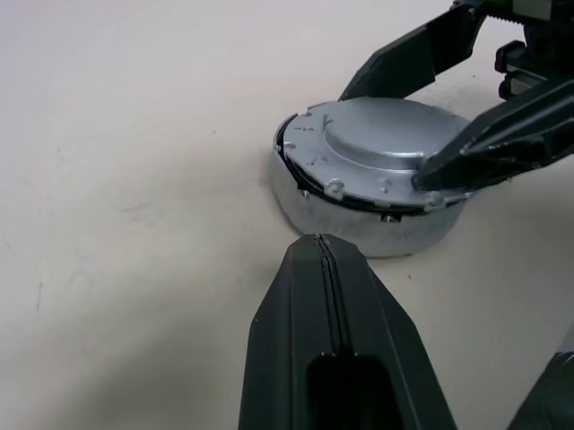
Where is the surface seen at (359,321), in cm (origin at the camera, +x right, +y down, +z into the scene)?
(1.2, 1.8, 6.0)

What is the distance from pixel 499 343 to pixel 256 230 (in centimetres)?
9.8

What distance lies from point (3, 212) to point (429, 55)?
0.20m

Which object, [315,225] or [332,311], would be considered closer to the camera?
[332,311]

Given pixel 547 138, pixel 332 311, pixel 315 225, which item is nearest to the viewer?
pixel 332 311

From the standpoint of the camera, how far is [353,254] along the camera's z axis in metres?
0.08

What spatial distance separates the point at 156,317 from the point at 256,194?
68mm

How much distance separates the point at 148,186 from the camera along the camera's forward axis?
6.32 inches

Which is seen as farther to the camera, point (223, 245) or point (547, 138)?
point (223, 245)

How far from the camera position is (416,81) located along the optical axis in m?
0.17

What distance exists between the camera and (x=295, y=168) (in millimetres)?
139

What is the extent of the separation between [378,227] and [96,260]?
10.6 centimetres

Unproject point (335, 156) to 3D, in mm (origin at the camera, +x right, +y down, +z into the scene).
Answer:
(19, -23, 138)

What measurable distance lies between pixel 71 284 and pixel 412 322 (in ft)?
0.39

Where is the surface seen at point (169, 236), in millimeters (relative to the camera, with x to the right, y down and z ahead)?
(-47, 8, 143)

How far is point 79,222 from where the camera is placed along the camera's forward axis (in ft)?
0.48

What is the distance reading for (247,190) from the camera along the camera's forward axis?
16.2 cm

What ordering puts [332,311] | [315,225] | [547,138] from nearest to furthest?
1. [332,311]
2. [547,138]
3. [315,225]

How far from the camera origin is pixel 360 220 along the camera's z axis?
0.13m

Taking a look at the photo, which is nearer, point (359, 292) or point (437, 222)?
point (359, 292)

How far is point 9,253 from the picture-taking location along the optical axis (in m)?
0.13

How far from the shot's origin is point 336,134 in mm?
140
